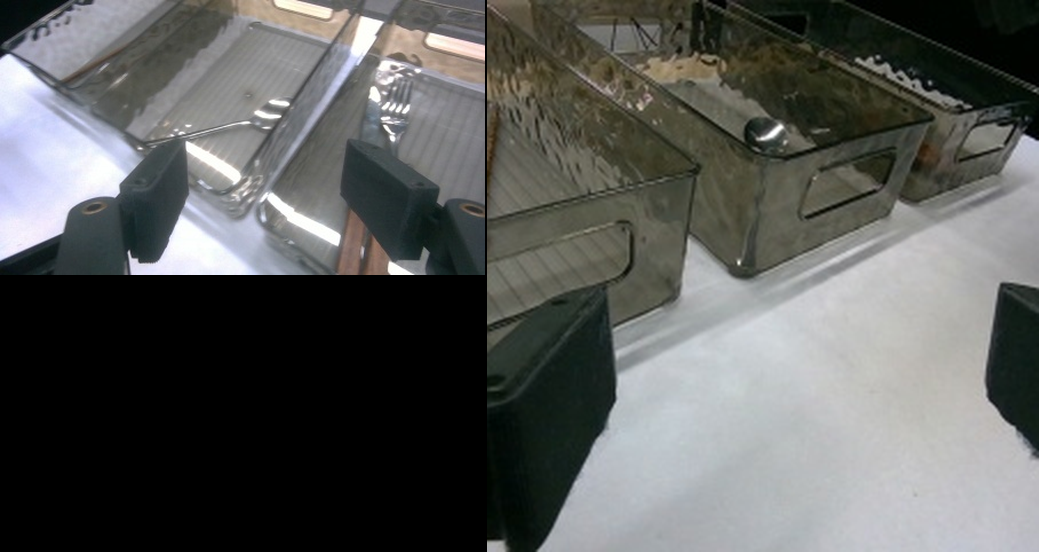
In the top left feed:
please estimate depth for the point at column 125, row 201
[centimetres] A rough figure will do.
about 7 centimetres

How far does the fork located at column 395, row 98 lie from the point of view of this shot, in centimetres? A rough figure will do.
about 27 centimetres

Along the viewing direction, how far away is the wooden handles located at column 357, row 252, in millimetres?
about 196 millimetres

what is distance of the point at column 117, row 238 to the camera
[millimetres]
about 54 millimetres

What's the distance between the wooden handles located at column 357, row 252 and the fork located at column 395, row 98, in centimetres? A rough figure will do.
about 17 centimetres

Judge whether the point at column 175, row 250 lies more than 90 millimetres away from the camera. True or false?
true

